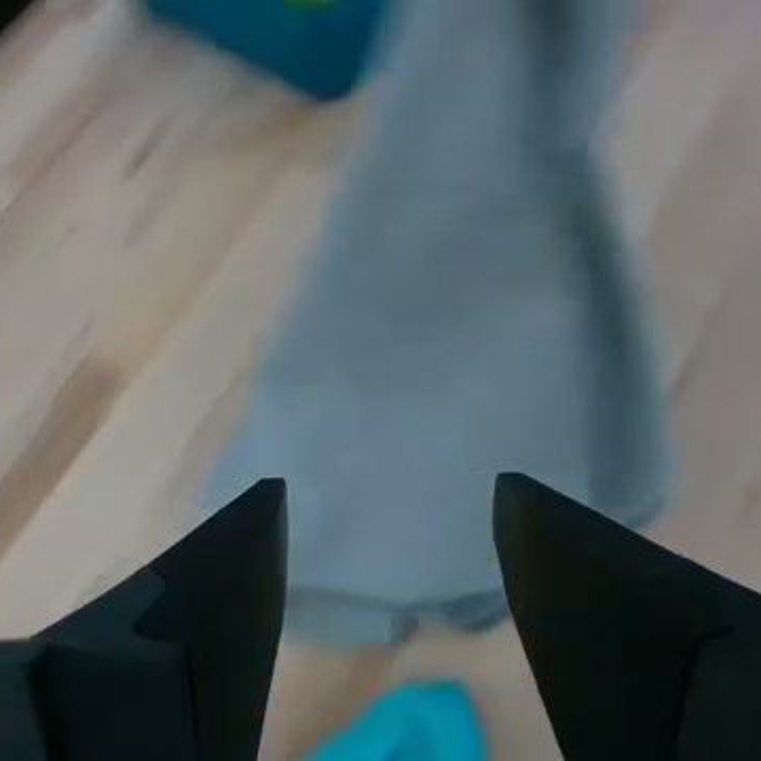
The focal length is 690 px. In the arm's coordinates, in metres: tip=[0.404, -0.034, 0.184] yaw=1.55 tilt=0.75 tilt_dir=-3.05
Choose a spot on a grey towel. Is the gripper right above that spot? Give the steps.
Grey towel: pixel (466, 360)
Spot straight below the gripper: (399, 607)
Gap right in the picture ~ 0.036 m
Gap up in the picture ~ 0.108 m
Picture right, in the arm's axes = (cos(yaw), sin(yaw)) = (cos(1.55), sin(1.55)) = (0.021, 1.000)
Picture up, in the arm's axes = (-sin(yaw), cos(yaw)) = (-1.000, 0.021)
Move = gap right * picture right + gap up * picture up = 0.036 * (0.021, 1.000) + 0.108 * (-1.000, 0.021) = (-0.107, 0.038) m
Target = tip + move = (0.404, -0.034) + (-0.107, 0.038) = (0.297, 0.004) m
Distance to move = sqrt((-0.107)**2 + 0.038**2) = 0.114 m
Lined up (within 0.02 m)? 0.114 >= 0.02, so no
